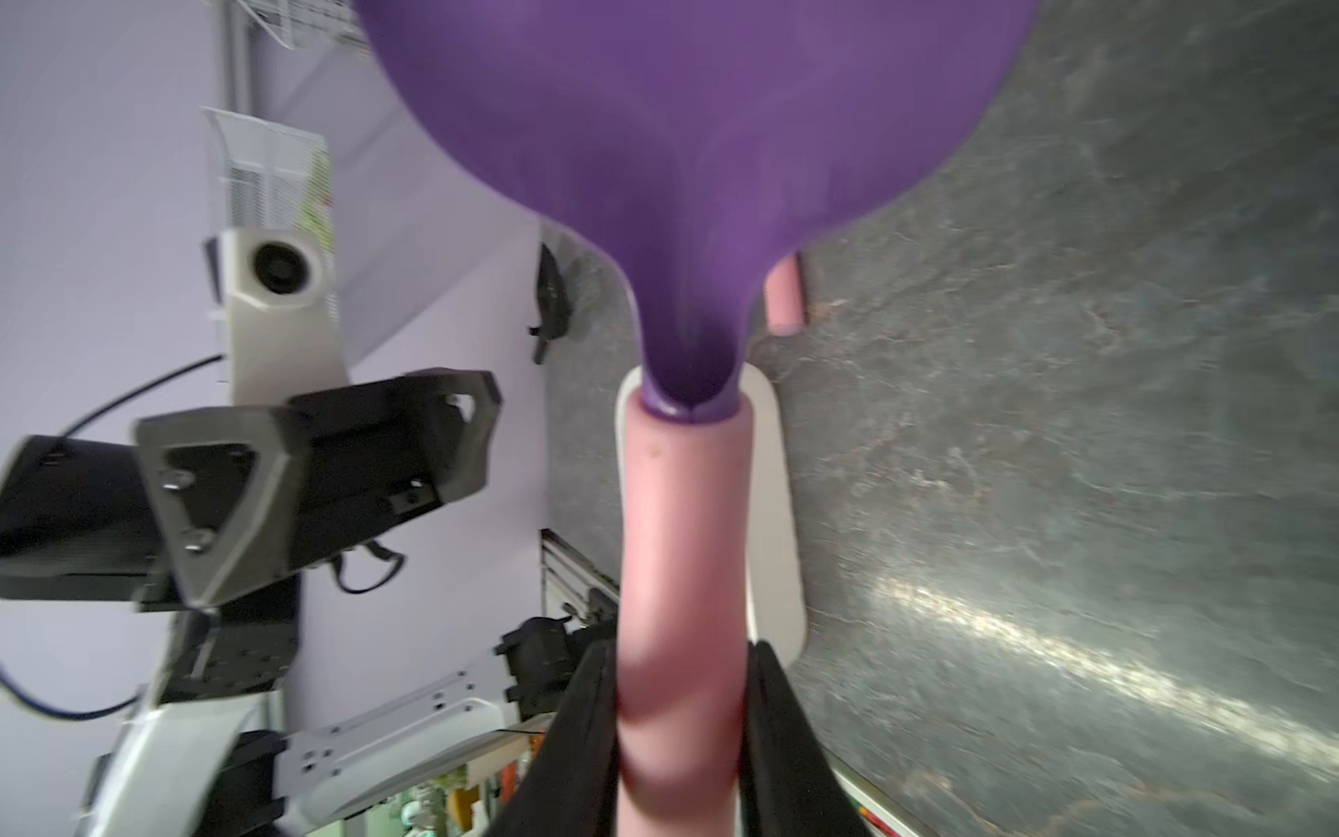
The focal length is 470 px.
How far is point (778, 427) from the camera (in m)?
0.364
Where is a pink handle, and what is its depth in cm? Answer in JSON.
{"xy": [704, 687], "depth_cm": 6.8}
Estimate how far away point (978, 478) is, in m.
0.251
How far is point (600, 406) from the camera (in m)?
0.623
